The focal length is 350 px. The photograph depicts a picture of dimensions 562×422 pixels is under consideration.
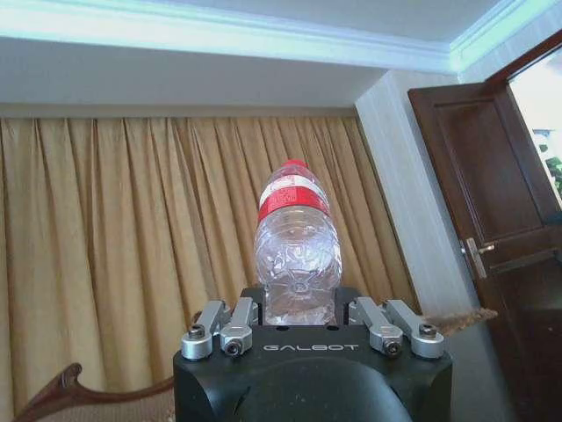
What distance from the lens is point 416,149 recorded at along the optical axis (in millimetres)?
2284

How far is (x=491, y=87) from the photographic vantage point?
2.42m

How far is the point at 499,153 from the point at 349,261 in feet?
4.18

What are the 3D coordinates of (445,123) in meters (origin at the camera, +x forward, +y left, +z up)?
(2.229, -1.057, 0.593)

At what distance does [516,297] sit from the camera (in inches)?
79.68

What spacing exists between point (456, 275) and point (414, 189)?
24.32 inches

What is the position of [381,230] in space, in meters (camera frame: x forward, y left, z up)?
(3.042, -0.872, -0.136)

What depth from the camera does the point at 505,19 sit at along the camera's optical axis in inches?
93.58

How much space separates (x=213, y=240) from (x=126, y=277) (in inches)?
23.57

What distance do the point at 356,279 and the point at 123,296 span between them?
5.483ft

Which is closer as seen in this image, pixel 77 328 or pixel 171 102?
pixel 77 328

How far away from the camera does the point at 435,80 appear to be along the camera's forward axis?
8.465 ft

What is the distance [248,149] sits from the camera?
8.954 ft

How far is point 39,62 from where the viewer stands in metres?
1.63

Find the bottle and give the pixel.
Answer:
(298, 247)

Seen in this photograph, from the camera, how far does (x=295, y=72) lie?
2.19 m

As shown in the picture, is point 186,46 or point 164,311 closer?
point 186,46

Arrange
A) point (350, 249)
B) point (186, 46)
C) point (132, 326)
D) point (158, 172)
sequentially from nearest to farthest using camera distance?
point (186, 46)
point (132, 326)
point (158, 172)
point (350, 249)
